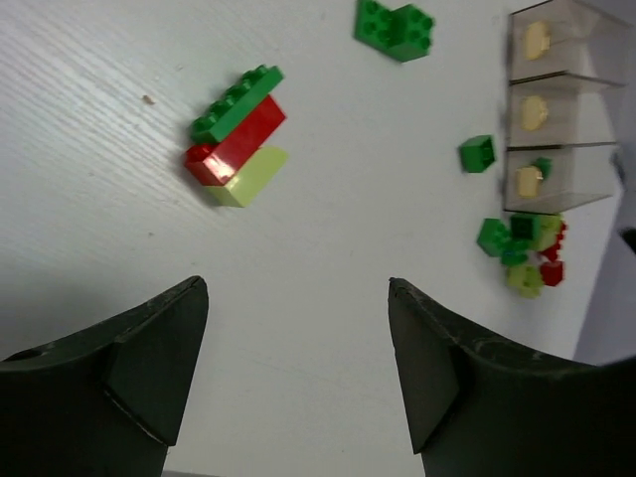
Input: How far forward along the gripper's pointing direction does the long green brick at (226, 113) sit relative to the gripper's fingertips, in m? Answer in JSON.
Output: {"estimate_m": 0.119}
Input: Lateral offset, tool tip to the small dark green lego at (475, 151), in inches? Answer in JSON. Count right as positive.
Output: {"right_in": 7.1}
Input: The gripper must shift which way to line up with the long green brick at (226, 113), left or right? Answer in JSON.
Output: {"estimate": "left"}
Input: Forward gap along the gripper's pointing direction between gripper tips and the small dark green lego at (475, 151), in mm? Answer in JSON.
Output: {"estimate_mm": 256}
